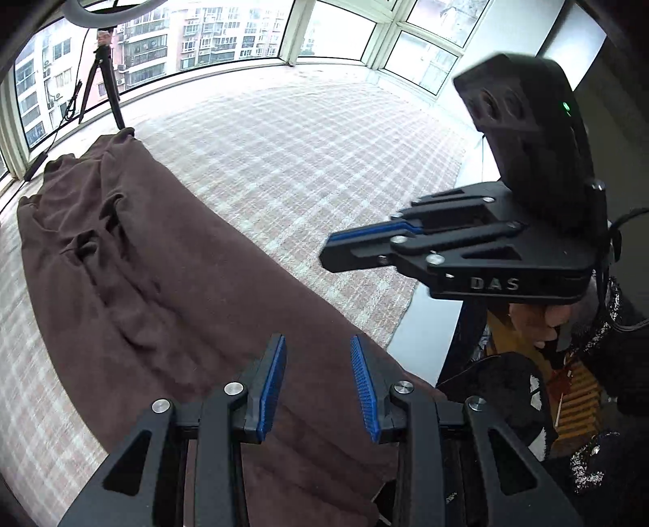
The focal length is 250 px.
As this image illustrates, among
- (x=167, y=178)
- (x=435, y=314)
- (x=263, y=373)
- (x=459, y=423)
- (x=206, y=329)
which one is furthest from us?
(x=435, y=314)

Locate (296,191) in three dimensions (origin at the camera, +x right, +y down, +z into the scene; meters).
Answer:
(-0.032, -0.102, 0.296)

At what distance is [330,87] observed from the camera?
0.580 metres

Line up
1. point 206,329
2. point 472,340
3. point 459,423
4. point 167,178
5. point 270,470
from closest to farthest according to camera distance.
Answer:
point 459,423 < point 270,470 < point 206,329 < point 167,178 < point 472,340

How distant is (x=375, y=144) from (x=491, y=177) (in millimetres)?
453

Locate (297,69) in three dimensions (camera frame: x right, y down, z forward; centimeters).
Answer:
(-8.2, -68.6, 63.1)

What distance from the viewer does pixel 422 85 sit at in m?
1.012

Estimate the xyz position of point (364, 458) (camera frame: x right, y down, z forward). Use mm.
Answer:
(33, 145, 156)

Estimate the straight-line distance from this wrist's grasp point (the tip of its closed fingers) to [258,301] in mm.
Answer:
78

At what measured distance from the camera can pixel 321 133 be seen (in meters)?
0.395

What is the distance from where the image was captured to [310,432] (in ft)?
0.522

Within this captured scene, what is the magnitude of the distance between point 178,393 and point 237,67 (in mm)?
786

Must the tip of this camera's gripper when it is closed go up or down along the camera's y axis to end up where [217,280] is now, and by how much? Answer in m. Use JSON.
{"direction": "up", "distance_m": 0.030}

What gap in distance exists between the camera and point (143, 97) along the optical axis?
0.352m

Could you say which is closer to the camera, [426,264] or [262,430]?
[262,430]

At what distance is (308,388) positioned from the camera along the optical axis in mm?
176

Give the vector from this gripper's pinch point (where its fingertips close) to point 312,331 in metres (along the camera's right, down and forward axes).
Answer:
(-0.008, 0.010, 0.062)

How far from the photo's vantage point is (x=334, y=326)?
199 millimetres

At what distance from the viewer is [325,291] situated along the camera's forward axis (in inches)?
9.22

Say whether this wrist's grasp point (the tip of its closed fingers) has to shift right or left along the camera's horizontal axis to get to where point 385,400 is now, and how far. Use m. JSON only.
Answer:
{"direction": "right", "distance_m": 0.021}

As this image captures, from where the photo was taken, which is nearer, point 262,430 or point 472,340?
point 262,430

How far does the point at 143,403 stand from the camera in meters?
0.126

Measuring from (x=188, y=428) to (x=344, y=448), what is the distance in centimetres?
14.1

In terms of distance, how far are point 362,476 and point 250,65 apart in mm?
911

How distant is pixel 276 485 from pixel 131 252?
221mm

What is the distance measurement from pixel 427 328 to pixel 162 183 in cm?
32.5

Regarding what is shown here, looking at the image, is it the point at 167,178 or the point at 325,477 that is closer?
the point at 325,477
